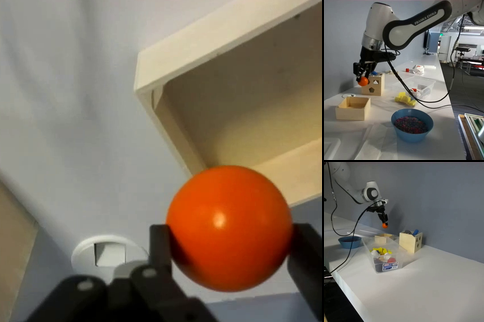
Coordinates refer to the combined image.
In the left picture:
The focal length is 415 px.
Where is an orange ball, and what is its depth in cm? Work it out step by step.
Pixel: (227, 219)
Edges: (185, 273), (274, 183)
Size in pixels = √((274 − 185)² + (273 − 183)²) = 127 px
Actual size ≈ 4.9 cm
Depth = focal length × actual size / size in pixels = 415 × 4.9 / 127 = 16.0 cm
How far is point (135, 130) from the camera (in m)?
0.328
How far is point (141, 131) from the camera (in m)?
0.328
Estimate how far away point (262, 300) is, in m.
0.461
